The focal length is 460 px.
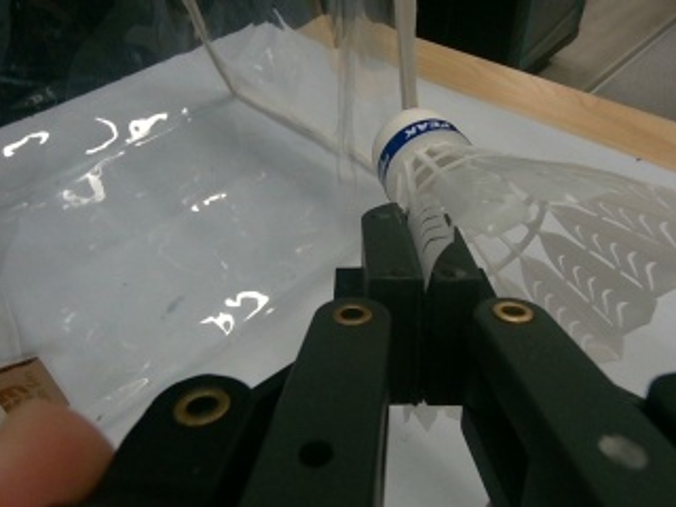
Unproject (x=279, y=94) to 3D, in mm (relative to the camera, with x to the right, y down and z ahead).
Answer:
(-48, -133, 387)

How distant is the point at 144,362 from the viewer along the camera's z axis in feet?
0.752

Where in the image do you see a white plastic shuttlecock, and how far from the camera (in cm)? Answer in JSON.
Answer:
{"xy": [453, 180], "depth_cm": 12.9}

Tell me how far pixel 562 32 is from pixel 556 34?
6.3cm

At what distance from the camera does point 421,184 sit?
13.8 centimetres

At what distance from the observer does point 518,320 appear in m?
0.071

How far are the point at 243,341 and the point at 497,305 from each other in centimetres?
17.6

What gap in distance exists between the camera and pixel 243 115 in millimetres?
377

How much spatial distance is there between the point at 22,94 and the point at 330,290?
1.017 ft

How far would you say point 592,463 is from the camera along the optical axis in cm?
4.5

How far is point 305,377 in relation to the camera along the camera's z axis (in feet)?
0.202

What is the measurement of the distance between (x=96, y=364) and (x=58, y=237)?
109 mm

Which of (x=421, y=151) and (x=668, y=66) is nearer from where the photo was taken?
(x=421, y=151)

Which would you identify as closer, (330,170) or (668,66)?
(330,170)

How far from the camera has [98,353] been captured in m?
0.236

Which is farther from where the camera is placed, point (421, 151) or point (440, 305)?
point (421, 151)

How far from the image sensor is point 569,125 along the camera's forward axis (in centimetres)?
35.7

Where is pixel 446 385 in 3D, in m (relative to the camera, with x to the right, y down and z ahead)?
(0.020, 0.024, 0.083)
